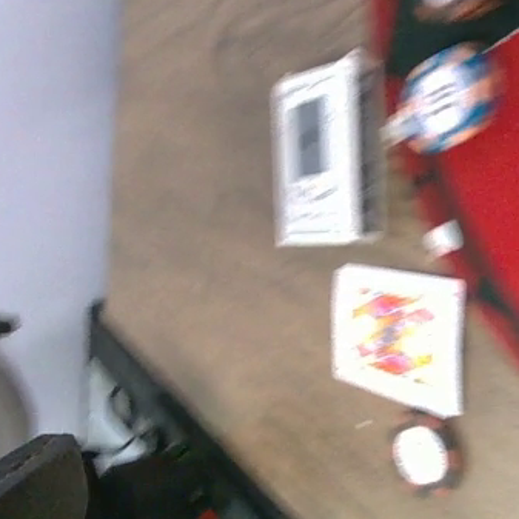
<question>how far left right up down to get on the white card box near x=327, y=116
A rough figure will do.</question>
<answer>0 millimeters to the left / 4 millimeters up</answer>
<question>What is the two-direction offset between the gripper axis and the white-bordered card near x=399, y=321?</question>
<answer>35 millimeters to the right / 84 millimeters down</answer>
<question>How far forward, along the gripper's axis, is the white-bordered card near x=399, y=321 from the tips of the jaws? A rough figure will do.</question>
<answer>180 millimeters</answer>
